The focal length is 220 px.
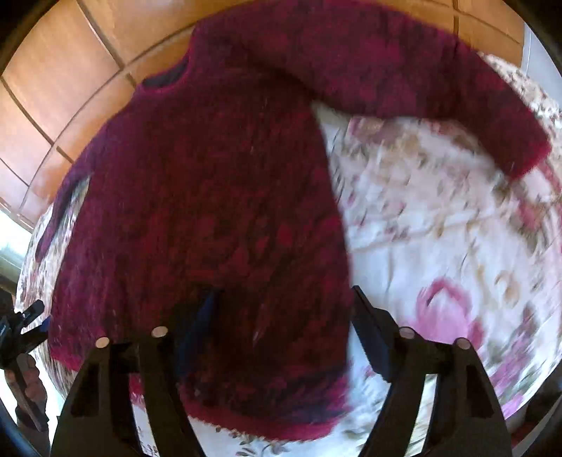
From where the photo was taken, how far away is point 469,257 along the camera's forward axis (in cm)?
10.1

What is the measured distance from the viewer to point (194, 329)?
0.257ft

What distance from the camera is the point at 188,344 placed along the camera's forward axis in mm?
72

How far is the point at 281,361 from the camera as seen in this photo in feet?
0.337

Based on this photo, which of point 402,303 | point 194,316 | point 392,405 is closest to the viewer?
point 392,405

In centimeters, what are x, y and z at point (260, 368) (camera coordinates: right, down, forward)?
(-1.1, 7.0, 10.0)

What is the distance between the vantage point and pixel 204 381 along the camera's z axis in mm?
99

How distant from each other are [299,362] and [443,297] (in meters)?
0.092

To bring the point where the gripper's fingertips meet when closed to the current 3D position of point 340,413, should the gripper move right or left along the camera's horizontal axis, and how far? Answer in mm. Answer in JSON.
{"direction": "right", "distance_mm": 32}

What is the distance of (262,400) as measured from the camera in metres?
0.094

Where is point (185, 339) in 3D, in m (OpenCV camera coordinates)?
(-0.036, 0.039, 0.071)

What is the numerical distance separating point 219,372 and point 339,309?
7.5cm

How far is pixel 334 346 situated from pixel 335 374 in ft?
0.055

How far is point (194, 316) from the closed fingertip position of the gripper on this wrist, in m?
0.060

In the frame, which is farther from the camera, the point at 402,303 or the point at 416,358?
the point at 402,303

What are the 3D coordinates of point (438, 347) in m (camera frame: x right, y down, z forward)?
(0.063, 0.044, 0.062)

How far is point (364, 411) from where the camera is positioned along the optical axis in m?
0.085

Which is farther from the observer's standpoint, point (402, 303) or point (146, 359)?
point (402, 303)

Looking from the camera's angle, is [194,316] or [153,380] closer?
[153,380]

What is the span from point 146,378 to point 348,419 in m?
0.104

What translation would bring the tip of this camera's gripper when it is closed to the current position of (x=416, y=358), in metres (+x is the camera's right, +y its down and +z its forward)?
(0.046, 0.006, -0.072)

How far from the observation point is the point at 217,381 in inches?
3.89

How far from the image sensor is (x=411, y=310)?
103 mm

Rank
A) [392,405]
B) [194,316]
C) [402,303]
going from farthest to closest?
[402,303] > [194,316] > [392,405]

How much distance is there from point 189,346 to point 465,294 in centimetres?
14.9

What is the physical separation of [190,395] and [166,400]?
7.5 cm
